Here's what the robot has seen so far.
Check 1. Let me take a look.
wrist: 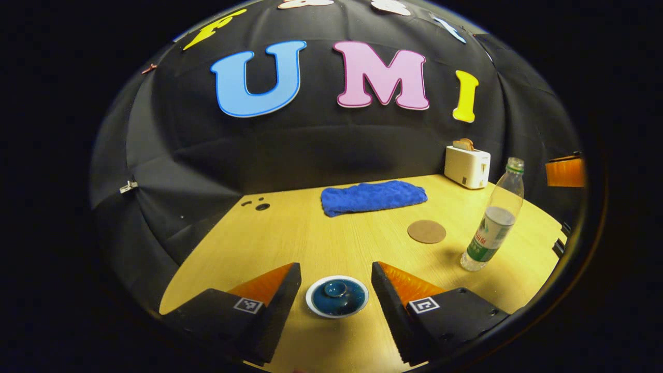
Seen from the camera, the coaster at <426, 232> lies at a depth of 33 cm.
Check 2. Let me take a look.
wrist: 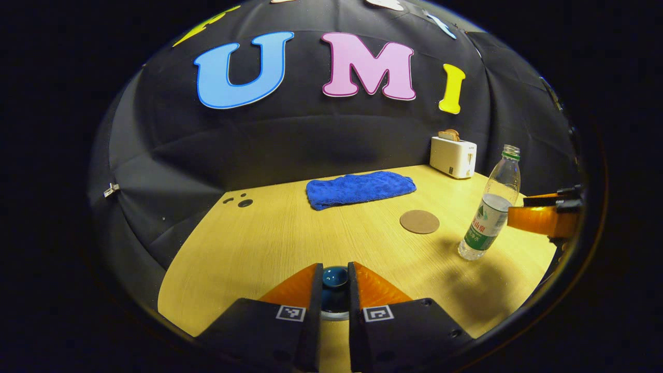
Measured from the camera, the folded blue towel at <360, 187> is 50 cm away.
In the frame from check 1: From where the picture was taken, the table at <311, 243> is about 35 cm away.
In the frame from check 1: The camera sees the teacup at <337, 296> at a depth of 16 cm.
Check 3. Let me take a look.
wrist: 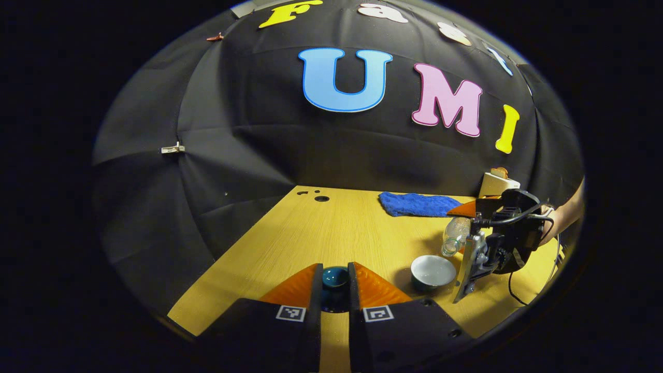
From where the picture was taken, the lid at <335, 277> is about 12 cm away.
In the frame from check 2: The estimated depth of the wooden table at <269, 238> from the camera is 33 cm.
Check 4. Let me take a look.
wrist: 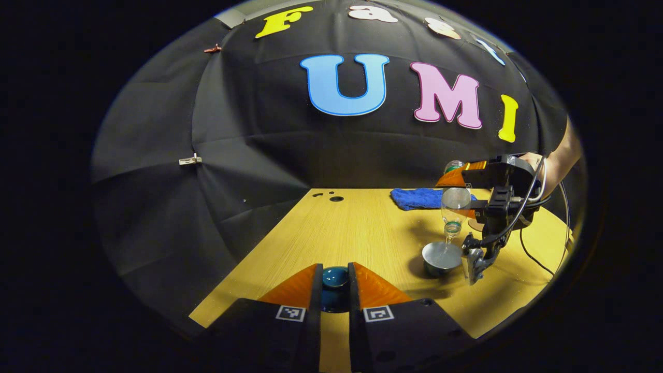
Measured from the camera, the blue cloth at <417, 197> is 55 cm away.
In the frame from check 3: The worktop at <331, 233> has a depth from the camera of 38 cm.
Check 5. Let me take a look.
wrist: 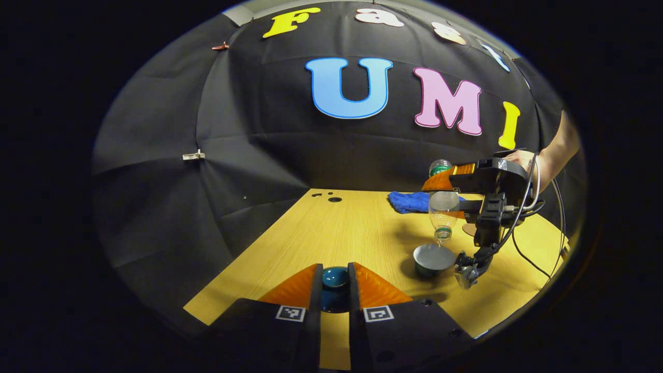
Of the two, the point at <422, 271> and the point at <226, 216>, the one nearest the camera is the point at <422, 271>.
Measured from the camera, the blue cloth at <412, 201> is 56 cm away.
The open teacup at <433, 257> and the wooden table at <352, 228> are 24 cm apart.
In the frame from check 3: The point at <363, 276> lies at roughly 11 cm from the camera.
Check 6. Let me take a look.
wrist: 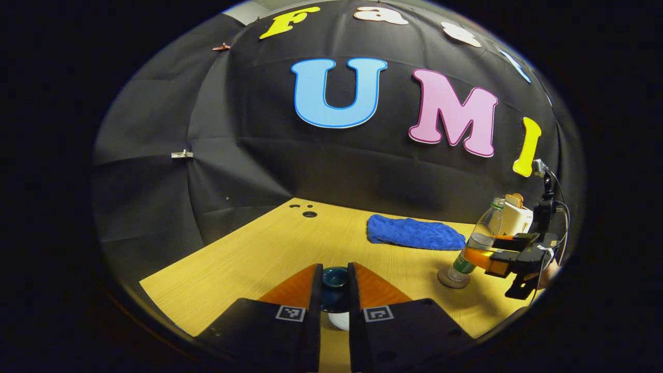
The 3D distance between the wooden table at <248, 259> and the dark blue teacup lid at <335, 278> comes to 30 cm.
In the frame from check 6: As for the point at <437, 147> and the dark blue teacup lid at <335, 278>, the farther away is the point at <437, 147>.
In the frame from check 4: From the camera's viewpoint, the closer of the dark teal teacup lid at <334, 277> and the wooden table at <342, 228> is the dark teal teacup lid.
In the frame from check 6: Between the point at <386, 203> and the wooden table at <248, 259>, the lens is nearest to the wooden table at <248, 259>.
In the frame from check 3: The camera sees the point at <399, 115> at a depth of 51 cm.
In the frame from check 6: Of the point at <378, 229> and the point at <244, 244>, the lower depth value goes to the point at <244, 244>.
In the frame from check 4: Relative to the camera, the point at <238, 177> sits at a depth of 60 cm.
